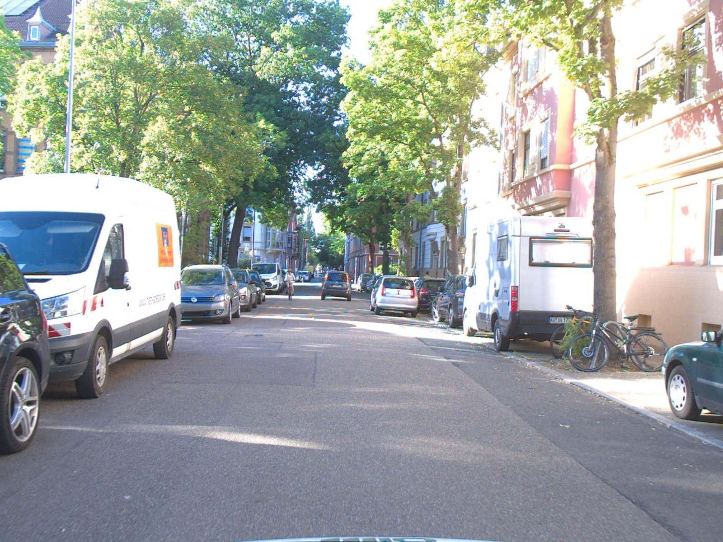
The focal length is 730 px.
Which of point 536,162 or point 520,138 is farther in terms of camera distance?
point 520,138

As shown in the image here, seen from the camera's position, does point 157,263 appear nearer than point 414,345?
Yes

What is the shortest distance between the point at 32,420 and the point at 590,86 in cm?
1088

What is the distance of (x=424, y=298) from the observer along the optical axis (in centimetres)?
2806

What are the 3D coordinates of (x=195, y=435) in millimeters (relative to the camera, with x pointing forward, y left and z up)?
(6514, 1488, -1408)

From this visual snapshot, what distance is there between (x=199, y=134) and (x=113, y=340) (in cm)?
1734

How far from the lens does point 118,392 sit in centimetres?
860

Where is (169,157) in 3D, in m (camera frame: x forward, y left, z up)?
(23.74, 6.29, 3.54)

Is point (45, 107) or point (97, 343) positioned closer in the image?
point (97, 343)

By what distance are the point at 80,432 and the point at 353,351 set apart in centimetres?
756

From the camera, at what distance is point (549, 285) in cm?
1532

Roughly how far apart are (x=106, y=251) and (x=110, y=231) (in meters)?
0.28

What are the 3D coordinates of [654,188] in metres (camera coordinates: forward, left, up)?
(18.12, -7.20, 1.93)

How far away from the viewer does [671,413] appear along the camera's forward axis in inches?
360

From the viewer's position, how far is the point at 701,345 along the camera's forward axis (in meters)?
8.58

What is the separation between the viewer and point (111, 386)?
904 cm

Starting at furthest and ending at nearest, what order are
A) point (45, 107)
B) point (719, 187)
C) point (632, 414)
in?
point (45, 107), point (719, 187), point (632, 414)

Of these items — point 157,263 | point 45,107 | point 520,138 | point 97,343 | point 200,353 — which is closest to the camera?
point 97,343

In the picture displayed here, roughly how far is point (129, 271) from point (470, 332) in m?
12.8

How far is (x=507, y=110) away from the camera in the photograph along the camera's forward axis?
32744 millimetres

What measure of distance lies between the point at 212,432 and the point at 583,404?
208 inches

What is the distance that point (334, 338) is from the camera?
1608cm

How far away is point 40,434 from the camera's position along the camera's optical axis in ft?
20.4
